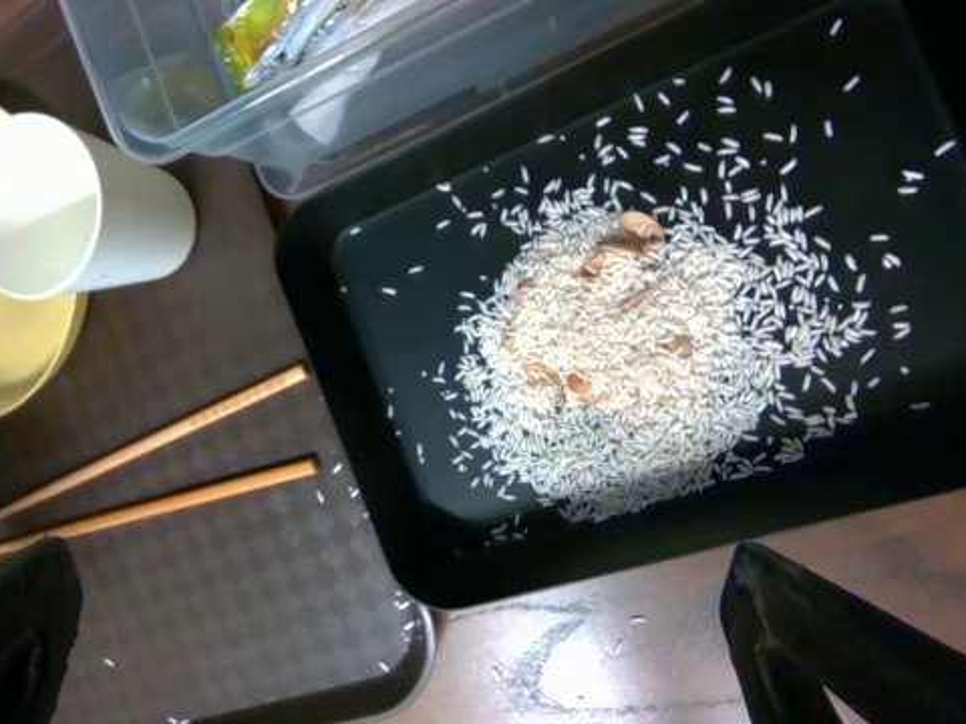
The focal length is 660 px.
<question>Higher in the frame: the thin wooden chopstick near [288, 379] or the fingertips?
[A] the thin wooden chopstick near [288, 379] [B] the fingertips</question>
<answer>A</answer>
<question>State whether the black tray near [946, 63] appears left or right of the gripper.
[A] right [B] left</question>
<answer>A</answer>
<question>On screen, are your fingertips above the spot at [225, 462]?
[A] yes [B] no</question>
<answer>B</answer>
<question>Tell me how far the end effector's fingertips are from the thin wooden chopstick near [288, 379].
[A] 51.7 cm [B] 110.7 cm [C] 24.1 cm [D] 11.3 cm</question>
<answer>C</answer>
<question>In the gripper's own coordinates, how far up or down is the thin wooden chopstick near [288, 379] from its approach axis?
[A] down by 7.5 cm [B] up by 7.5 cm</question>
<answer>A</answer>
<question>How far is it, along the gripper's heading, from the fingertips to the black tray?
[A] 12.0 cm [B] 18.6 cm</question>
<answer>B</answer>
